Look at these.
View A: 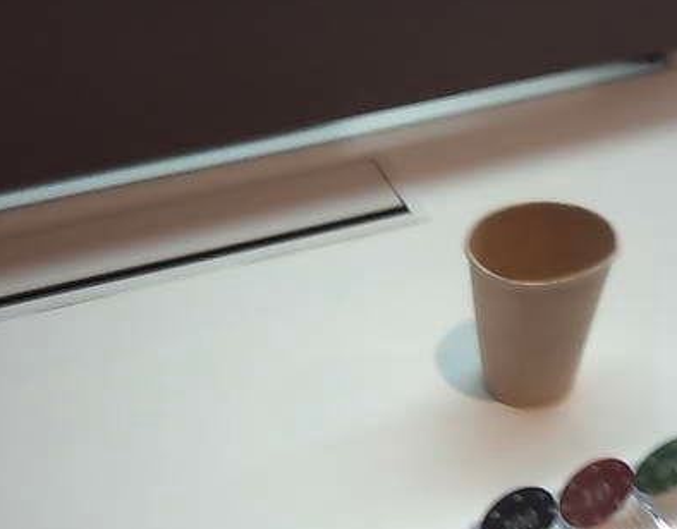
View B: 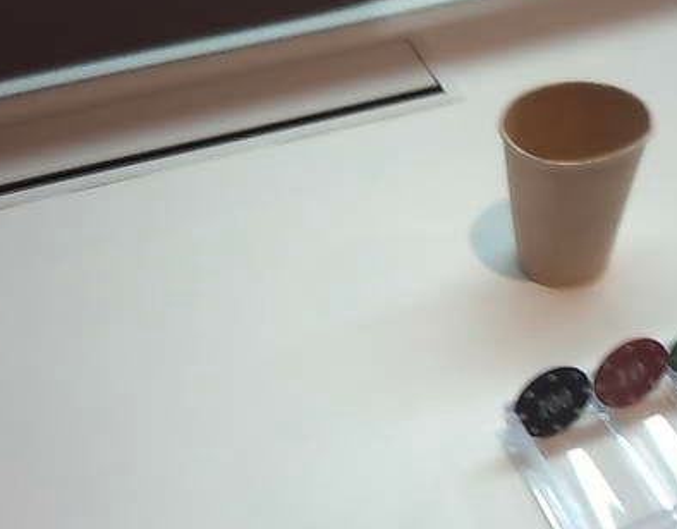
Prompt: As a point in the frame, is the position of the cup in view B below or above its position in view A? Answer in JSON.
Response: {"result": "above"}

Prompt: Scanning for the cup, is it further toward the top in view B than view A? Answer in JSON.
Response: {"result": "yes"}

